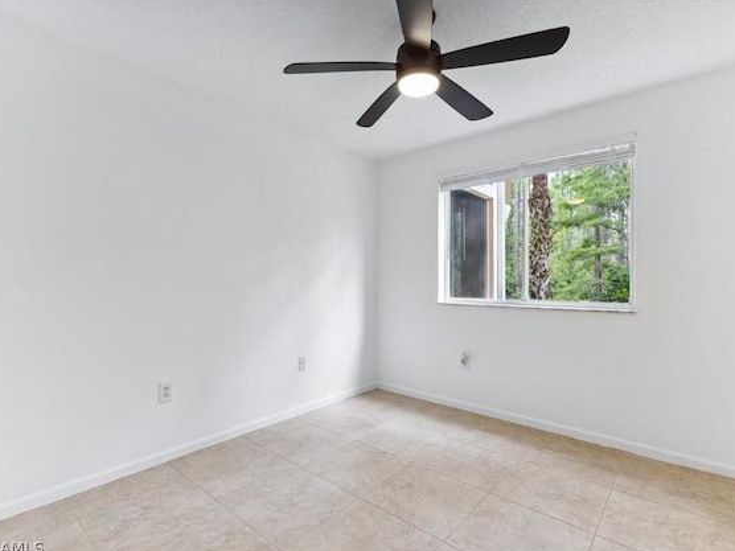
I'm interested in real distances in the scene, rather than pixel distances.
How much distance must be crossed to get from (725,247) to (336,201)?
2853 millimetres

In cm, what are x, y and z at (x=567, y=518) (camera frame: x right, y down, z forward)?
(98, 119, 185)

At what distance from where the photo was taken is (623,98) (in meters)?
2.60

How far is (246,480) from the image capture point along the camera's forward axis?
2220 millimetres

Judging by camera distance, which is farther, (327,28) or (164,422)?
(164,422)

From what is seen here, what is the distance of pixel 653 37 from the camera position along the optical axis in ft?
6.50

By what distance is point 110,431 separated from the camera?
222 centimetres

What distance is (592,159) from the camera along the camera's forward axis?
278cm

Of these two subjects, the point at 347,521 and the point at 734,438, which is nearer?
the point at 347,521

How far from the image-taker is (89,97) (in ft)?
7.14

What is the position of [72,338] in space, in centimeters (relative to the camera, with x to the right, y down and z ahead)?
(-160, 34, 210)

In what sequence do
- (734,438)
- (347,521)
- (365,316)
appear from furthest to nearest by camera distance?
(365,316)
(734,438)
(347,521)

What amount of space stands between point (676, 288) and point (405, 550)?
2246mm

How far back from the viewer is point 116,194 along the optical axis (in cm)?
227

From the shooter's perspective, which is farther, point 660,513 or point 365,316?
point 365,316

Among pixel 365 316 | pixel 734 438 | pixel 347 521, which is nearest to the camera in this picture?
pixel 347 521

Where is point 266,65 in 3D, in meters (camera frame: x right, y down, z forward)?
(-0.60, -1.24, 2.28)

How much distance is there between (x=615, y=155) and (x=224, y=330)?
304 centimetres

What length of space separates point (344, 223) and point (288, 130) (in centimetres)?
98

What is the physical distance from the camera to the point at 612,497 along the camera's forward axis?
2.02 m

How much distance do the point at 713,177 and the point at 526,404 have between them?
1.96 m

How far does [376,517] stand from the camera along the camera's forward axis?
1874 millimetres

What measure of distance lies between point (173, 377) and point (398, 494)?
5.18 feet
